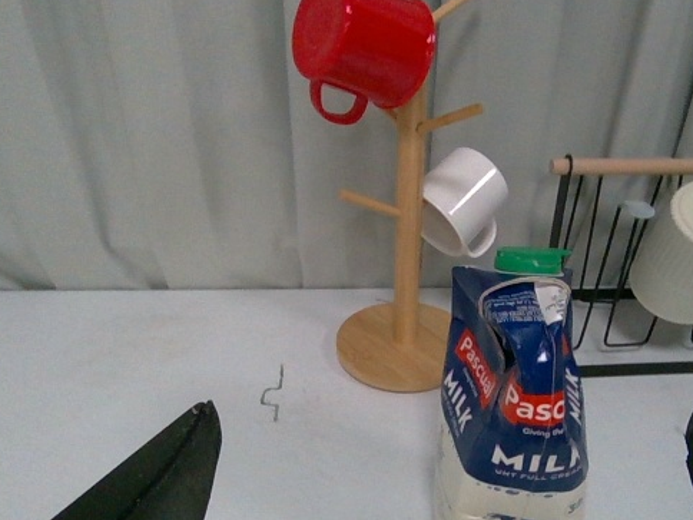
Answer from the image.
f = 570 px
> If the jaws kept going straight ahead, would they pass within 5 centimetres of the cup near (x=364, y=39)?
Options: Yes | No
Yes
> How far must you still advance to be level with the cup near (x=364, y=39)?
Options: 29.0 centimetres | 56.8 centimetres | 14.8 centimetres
29.0 centimetres
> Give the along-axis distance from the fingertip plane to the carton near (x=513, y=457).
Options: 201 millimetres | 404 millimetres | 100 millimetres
100 millimetres
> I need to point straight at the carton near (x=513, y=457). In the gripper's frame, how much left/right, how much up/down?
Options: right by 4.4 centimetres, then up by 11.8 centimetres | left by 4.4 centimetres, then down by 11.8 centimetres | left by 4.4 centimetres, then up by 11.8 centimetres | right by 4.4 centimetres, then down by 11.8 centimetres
right by 4.4 centimetres, then down by 11.8 centimetres
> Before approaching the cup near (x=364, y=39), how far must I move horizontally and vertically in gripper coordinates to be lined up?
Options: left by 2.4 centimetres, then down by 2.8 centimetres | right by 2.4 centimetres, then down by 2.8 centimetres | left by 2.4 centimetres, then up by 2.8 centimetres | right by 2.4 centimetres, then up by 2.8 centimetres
left by 2.4 centimetres, then up by 2.8 centimetres
